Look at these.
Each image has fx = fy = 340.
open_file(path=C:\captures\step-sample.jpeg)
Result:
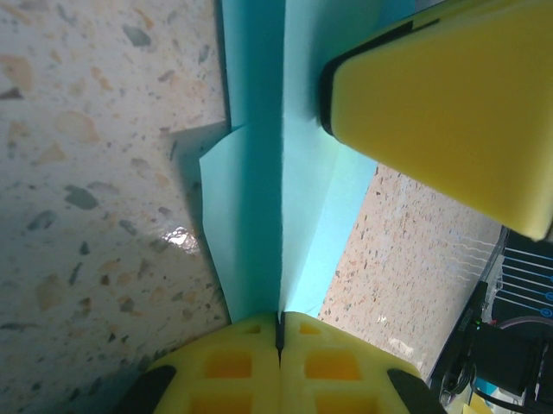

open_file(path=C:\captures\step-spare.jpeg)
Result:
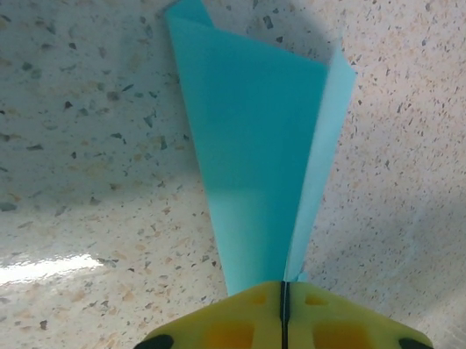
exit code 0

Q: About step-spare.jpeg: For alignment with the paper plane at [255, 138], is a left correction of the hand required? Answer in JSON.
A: {"estimate": true}
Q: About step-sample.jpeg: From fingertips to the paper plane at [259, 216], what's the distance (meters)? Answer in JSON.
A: {"estimate_m": 0.035}
